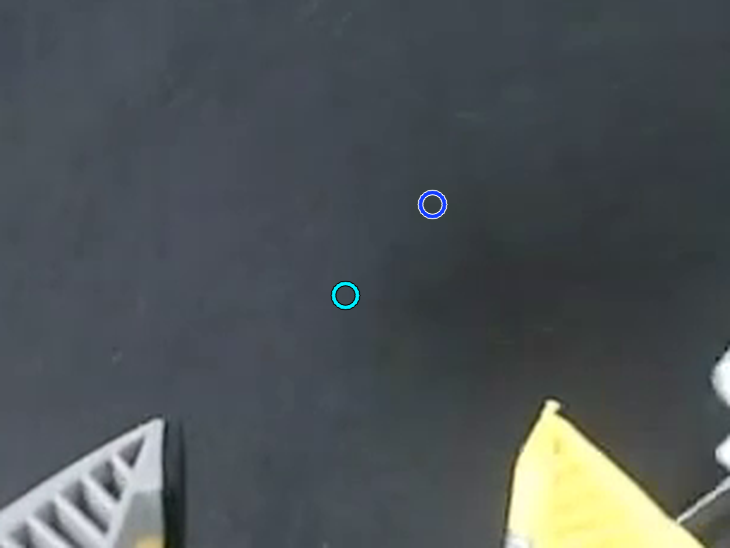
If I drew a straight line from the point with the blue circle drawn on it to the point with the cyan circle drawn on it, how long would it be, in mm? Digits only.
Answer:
21
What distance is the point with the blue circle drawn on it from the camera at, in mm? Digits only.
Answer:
183
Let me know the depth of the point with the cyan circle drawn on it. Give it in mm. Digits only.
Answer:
183
